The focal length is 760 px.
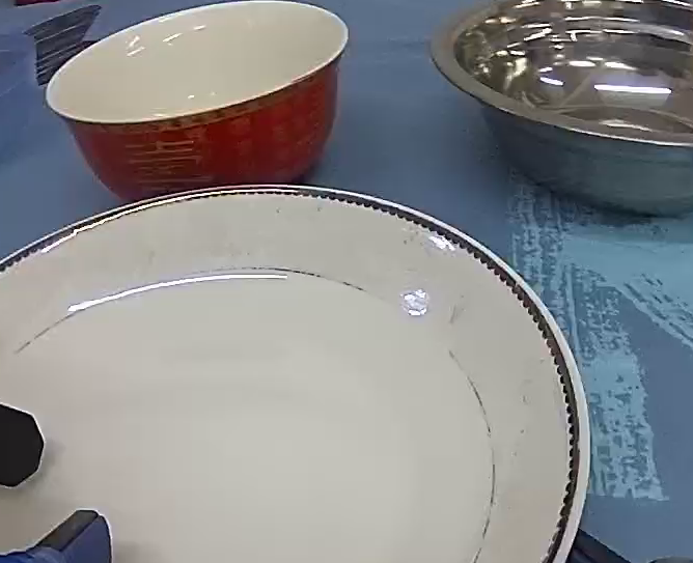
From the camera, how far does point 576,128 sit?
0.217 metres

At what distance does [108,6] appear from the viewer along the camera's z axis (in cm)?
54.4

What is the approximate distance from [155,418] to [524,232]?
0.452 feet

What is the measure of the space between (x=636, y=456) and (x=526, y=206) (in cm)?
11.1

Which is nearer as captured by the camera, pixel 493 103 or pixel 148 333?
pixel 148 333

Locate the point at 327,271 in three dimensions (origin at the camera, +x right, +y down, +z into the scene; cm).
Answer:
(-0.5, -0.3, 19.2)

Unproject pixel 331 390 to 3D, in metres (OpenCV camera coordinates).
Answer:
(-0.003, 0.024, 0.172)

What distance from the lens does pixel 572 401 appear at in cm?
13.7

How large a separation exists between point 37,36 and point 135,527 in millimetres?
459

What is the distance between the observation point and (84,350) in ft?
0.614

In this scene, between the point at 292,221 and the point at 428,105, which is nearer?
the point at 292,221

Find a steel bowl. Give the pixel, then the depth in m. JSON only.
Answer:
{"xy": [632, 96], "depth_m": 0.287}

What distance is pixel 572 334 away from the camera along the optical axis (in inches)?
8.32

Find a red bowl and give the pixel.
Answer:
[201, 107]

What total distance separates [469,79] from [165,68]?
132 millimetres

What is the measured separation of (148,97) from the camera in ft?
0.998

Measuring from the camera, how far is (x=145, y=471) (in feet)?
0.534

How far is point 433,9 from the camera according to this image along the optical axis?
435 mm

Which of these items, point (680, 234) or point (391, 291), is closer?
point (391, 291)
